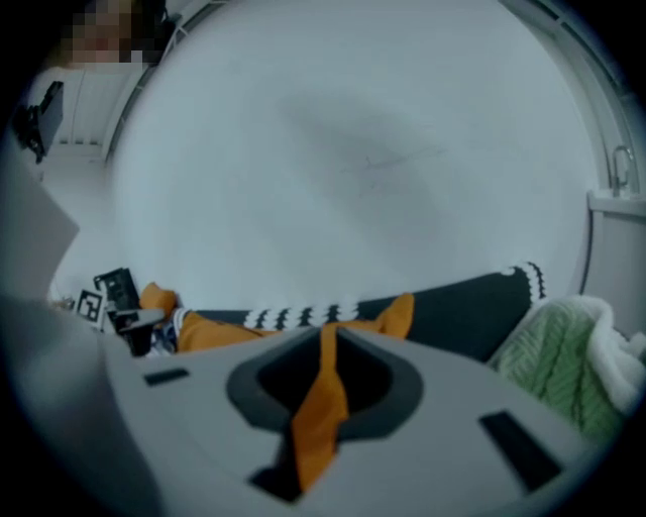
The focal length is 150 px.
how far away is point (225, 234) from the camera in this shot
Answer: Approximately 406 millimetres.
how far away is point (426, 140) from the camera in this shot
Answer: Approximately 239 millimetres.
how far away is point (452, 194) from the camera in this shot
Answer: Approximately 253 millimetres.
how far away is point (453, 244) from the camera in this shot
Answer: Approximately 275 millimetres.
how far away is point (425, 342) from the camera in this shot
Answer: Approximately 252 millimetres.
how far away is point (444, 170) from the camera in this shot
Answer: Approximately 245 millimetres.
